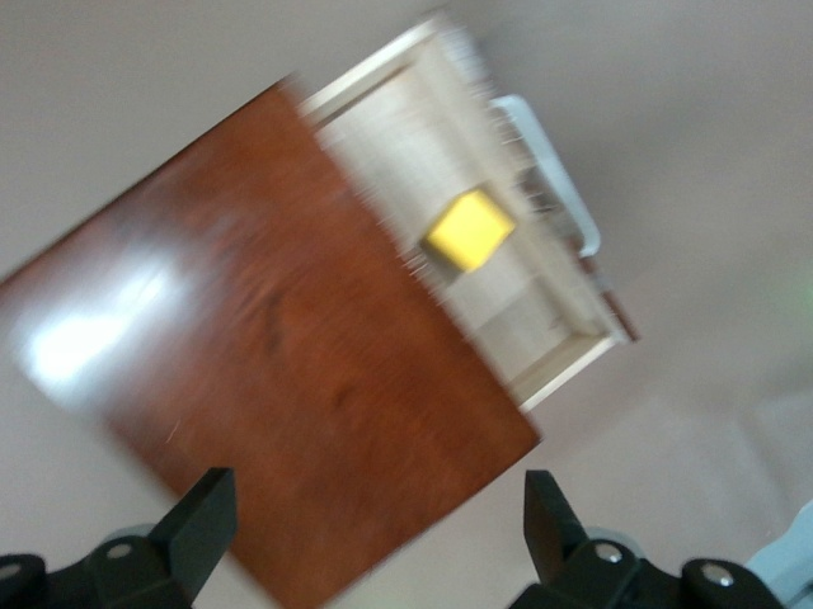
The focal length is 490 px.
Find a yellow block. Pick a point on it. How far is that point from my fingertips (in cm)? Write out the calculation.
Where the fingertips would meet: pixel (379, 495), depth ≈ 16.4 cm
Yellow block: pixel (473, 227), depth ≈ 42.7 cm
Ahead = object depth - fingertip depth = 42.7 - 16.4 = 26.3 cm
Right of the fingertips ≈ 6.5 cm
Down from the fingertips ≈ -13.4 cm
Distance = sqrt(ahead^2 + right^2 + down^2) = sqrt(26.3^2 + 6.5^2 + (-13.4)^2) = 30.2 cm
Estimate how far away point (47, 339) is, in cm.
33.4
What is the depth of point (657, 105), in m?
0.603
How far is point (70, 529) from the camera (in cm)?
56.6
